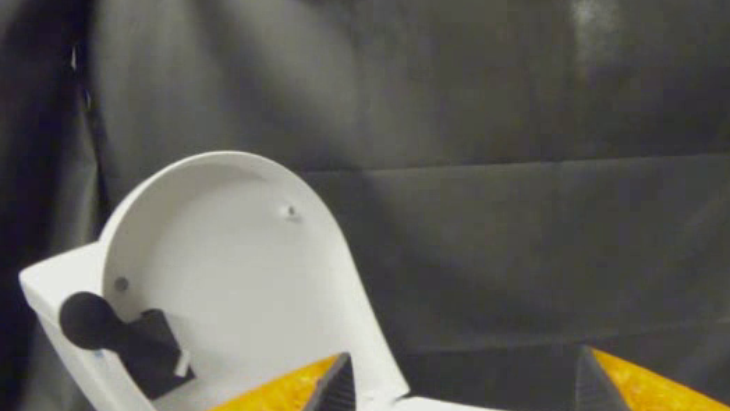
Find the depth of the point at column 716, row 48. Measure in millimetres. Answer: Close to 528 mm.
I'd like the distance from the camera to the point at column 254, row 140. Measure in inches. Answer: Looks like 28.6 in.
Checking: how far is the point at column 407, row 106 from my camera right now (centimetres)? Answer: About 67.0 cm from the camera.
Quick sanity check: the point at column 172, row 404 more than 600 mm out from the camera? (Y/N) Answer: N
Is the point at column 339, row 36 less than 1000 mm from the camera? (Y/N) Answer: Y
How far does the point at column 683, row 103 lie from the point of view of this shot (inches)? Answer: Estimated at 22.8 in.
